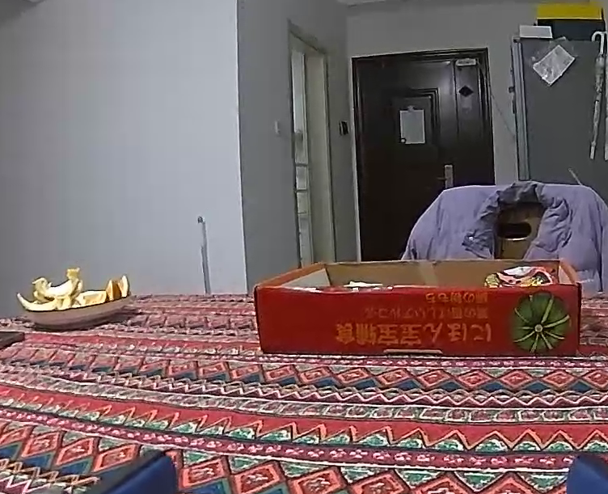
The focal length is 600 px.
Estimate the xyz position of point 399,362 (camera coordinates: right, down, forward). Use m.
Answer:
(0.089, 0.108, 0.553)

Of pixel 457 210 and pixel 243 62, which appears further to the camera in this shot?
pixel 243 62

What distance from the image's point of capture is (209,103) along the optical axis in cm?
319.8

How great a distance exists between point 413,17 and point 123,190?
9.726 ft

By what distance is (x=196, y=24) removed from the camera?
125.30 inches

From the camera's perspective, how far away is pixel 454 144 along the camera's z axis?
16.170 ft

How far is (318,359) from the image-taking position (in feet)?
1.914

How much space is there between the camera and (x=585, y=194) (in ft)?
4.537

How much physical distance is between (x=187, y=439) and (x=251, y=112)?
306.1 cm

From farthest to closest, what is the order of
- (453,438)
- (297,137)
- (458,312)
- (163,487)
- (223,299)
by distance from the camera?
(297,137) > (223,299) > (458,312) > (453,438) > (163,487)

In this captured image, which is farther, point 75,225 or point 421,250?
point 75,225

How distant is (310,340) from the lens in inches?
23.77

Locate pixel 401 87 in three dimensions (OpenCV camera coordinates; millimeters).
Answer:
(810, -1384, 5030)

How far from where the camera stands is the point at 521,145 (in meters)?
3.111

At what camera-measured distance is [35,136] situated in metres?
3.612

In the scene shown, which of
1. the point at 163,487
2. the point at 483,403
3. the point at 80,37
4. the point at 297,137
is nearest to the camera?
the point at 163,487

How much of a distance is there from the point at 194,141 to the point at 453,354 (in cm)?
287.3

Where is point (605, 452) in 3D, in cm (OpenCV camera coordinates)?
(18.0, 12.1, 31.3)

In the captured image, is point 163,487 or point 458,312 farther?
point 458,312

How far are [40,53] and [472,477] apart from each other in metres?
4.001

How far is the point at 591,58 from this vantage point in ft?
9.569

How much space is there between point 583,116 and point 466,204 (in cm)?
191.3

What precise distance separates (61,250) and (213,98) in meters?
1.384
